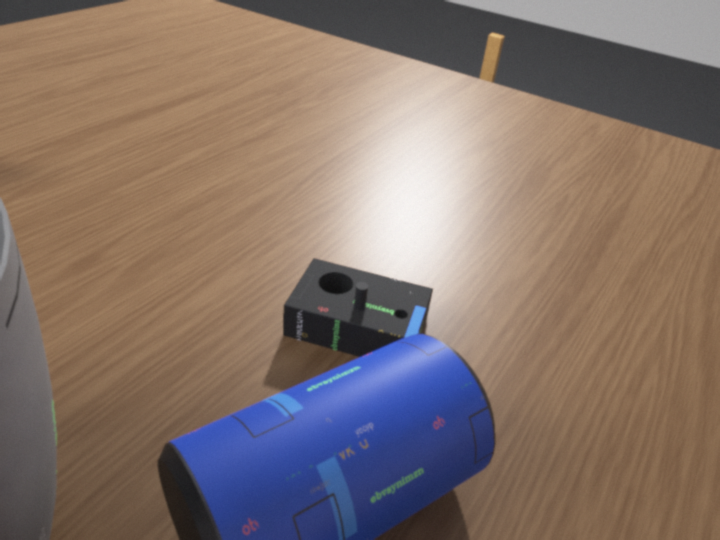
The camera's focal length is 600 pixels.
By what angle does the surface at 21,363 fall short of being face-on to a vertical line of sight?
about 88 degrees
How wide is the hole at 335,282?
about 20 millimeters
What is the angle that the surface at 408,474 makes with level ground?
about 61 degrees
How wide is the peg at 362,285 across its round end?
about 7 millimeters
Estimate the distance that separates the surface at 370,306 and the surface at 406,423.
about 116 millimeters
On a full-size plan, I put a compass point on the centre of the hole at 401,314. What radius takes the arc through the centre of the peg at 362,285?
about 23 millimeters
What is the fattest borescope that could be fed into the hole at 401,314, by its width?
about 8 millimeters
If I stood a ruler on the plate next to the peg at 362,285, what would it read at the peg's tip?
about 15 millimeters
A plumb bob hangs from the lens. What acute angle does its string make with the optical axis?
about 53 degrees
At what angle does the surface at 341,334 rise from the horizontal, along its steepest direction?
about 90 degrees
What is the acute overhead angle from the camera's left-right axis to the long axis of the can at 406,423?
about 35 degrees
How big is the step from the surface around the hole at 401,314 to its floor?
about 5 millimeters
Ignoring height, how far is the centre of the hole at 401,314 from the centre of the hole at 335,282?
about 43 millimeters
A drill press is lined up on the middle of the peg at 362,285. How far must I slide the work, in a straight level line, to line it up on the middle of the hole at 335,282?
about 24 millimeters
